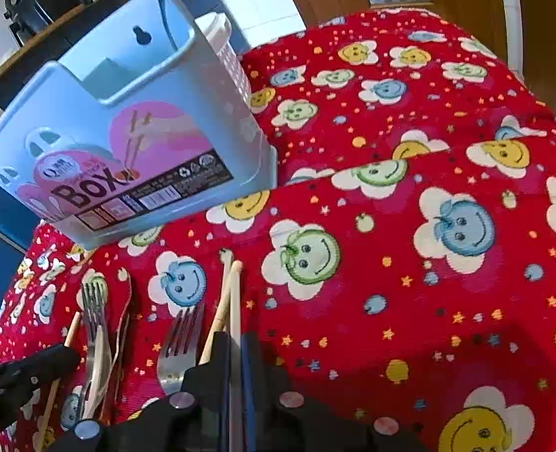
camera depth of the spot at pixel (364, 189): 14.4 centimeters
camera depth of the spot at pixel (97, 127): 13.1 centimeters
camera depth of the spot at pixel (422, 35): 23.4 centimeters
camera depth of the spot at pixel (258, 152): 18.6 centimeters
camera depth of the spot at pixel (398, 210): 13.3 centimeters
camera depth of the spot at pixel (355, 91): 22.6 centimeters
